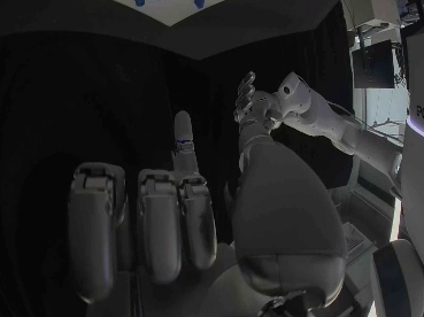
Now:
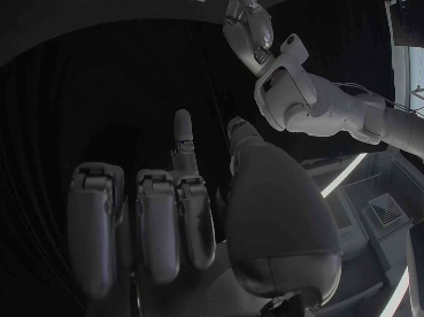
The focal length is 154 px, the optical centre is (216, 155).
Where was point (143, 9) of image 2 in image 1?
[95, 21]
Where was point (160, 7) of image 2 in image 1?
[117, 22]
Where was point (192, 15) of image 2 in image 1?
[155, 40]
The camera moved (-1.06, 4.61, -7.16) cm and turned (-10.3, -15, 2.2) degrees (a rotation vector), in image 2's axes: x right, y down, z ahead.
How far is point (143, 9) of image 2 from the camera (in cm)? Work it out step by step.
Match in image 1: (95, 21)
Lens distortion: too large to triangulate
Estimated depth ≈ 29.3 cm
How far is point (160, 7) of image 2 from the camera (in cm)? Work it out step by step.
Match in image 1: (117, 22)
Lens distortion: too large to triangulate
Estimated depth ≈ 32.1 cm
